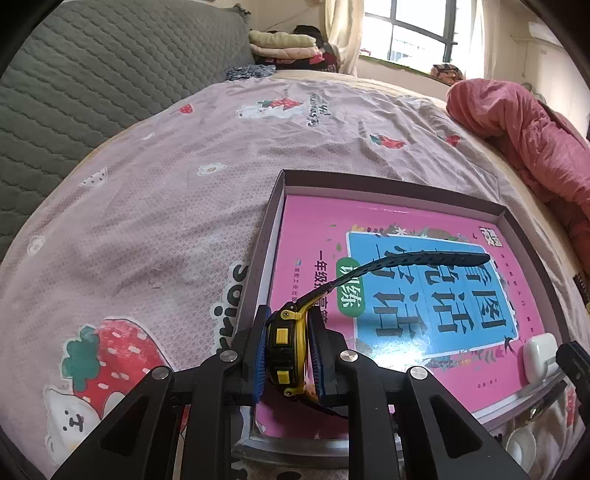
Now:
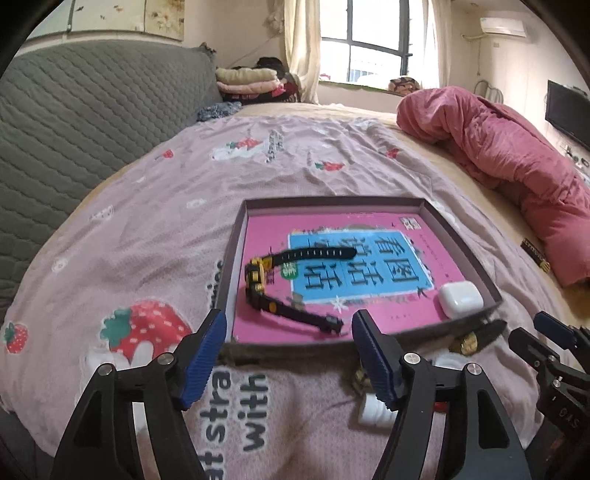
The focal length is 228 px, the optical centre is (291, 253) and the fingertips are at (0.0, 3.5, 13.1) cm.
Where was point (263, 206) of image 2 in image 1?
[307, 184]
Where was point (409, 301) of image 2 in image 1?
[497, 357]
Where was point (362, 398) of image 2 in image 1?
out of view
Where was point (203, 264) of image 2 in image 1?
[210, 268]
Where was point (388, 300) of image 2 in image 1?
[477, 358]
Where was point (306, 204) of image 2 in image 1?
[364, 187]
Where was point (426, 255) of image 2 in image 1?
[510, 287]
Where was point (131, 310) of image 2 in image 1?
[99, 338]
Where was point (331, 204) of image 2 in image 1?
[396, 193]
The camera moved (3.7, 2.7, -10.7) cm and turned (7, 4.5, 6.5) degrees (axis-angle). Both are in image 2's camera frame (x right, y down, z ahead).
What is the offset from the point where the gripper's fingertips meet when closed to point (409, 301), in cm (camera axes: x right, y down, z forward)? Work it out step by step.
In image 1: (497, 357)
Lens distortion: too large to triangulate
Depth by eye ≈ 22.0 cm
Right of the camera ≈ 12.8 cm
Down from the camera ≈ 5.2 cm
Offset = (right, down, depth) - fingertips = (12.8, 5.2, 22.0) - (0.0, 3.5, 13.1) = (12.8, 1.7, 8.9) cm
Between the fingers? no
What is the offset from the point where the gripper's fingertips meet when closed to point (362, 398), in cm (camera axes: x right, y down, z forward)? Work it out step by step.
In image 1: out of view, so can't triangulate
Depth by eye ≈ 15.7 cm
Right of the camera ≈ 6.0 cm
Down from the camera ≈ 12.2 cm
Offset = (right, down, depth) - fingertips = (6.0, 12.2, 15.7) - (0.0, 3.5, 13.1) = (6.0, 8.7, 2.6) cm
Between the fingers? no
